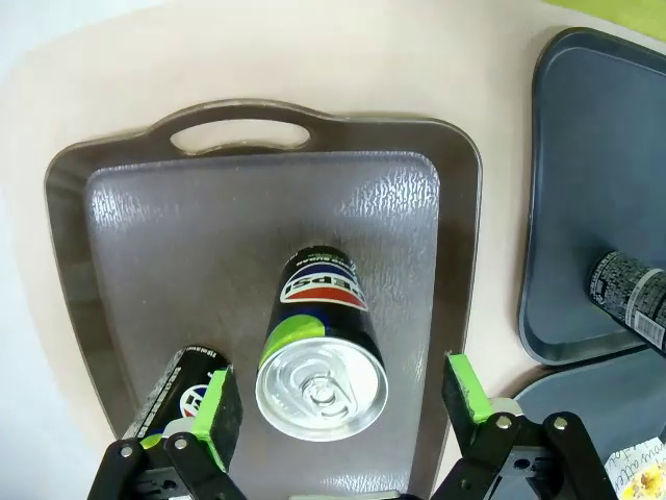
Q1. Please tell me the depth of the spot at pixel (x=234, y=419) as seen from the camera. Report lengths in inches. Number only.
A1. 4.8

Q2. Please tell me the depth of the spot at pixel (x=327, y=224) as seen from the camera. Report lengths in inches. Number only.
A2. 9.4

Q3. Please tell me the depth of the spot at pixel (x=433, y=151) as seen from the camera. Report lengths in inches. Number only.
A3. 8.7

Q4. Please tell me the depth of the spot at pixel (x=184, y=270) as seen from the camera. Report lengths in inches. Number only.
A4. 9.7

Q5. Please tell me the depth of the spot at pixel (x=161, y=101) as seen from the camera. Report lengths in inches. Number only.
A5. 8.4

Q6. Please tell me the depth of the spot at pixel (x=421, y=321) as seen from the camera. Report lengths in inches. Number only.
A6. 10.3

